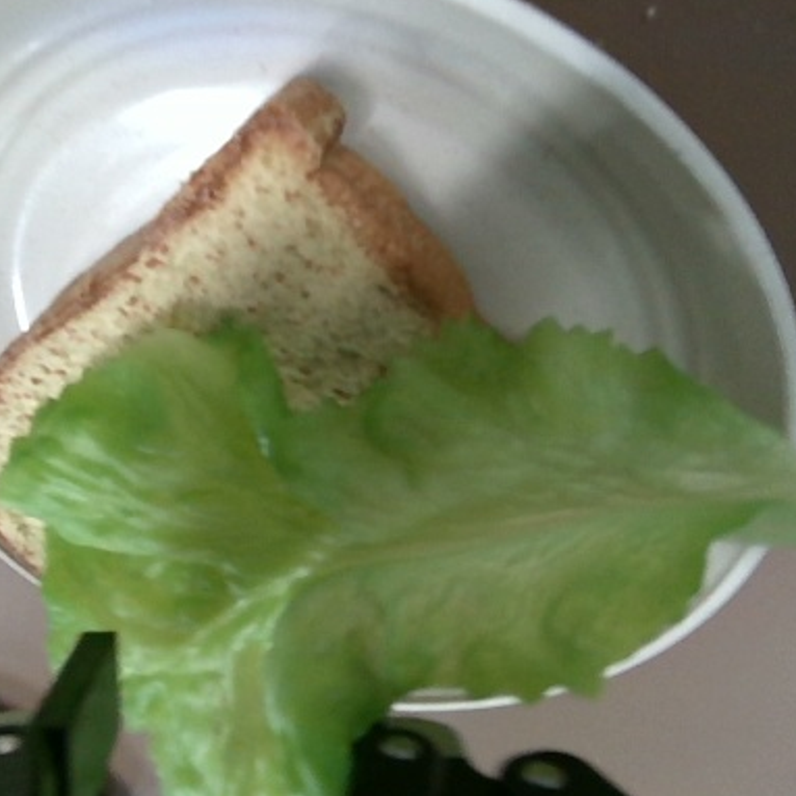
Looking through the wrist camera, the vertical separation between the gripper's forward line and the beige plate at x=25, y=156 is 0.11 meters up.
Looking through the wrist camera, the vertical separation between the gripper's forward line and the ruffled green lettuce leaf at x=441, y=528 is 0.04 meters up.
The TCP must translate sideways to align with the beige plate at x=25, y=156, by 0.04 meters left.
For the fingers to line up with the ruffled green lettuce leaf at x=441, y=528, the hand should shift 0.04 meters right.
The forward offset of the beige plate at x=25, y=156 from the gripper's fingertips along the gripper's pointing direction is 0.01 meters.
